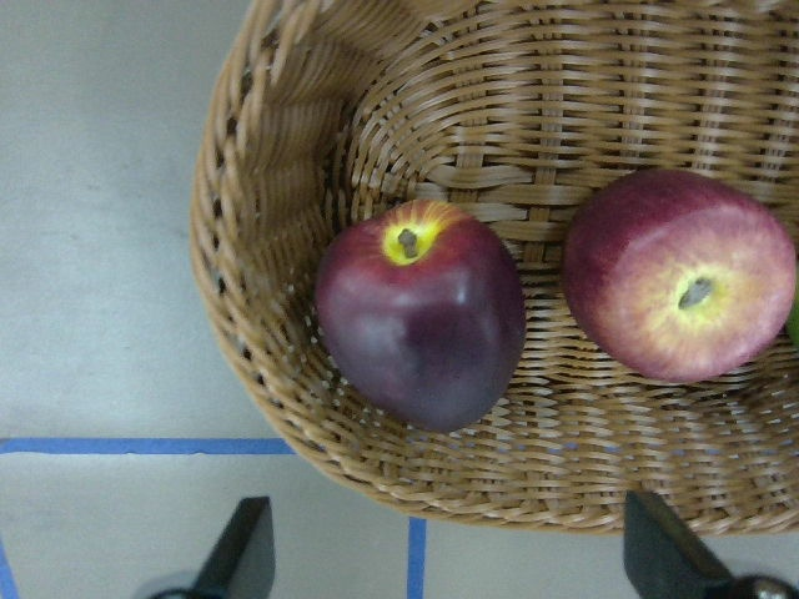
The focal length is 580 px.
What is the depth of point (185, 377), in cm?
28.3
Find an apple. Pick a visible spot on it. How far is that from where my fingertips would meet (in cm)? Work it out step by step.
Where the fingertips would meet: at (445, 510), depth ≈ 16.0 cm
Apple: at (420, 300), depth ≈ 18.8 cm
Forward = object depth − fingertip depth = 18.8 − 16.0 = 2.8 cm
Right of the fingertips ≈ -0.6 cm
Down from the fingertips ≈ -5.8 cm
Distance = √(forward² + right² + down²) = √(2.8² + (-0.6)² + (-5.8)²) = 6.5 cm
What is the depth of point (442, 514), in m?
0.238
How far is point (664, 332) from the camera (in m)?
0.197
